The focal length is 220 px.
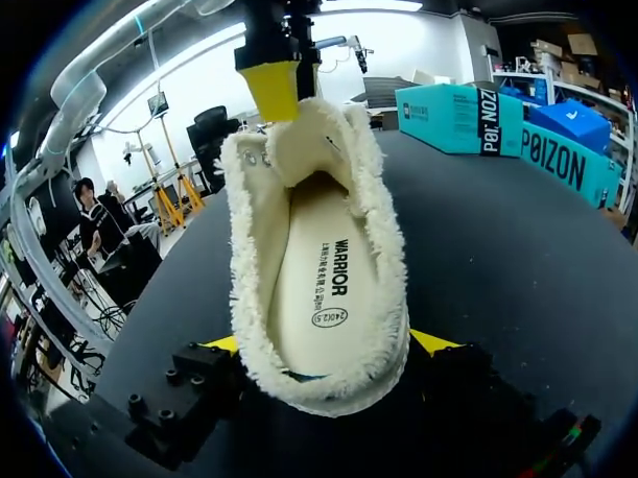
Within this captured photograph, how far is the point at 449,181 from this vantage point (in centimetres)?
25.6

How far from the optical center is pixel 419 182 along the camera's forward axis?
265 millimetres

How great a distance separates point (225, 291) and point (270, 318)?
0.10 m

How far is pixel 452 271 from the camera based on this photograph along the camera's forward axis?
0.13 meters

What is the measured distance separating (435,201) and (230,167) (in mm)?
207

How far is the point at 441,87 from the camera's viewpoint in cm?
28.3

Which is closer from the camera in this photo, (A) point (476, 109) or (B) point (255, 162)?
(B) point (255, 162)

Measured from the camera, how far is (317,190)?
6.28 inches

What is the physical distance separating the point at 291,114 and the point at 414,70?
11.281ft

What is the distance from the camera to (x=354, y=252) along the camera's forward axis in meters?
0.11

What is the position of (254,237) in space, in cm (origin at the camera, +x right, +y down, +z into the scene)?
(-3.2, -0.1, 10.5)

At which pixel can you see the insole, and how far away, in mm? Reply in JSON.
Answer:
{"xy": [322, 278], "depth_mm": 106}

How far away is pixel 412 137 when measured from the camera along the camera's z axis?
1.705ft

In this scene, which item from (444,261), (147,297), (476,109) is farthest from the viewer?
(476,109)

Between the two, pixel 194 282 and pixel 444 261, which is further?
pixel 194 282

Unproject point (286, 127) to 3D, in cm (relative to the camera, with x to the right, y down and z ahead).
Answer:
(-2.0, -6.7, 12.0)

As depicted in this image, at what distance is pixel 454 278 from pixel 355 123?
11.7cm

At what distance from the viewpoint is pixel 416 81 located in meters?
2.27
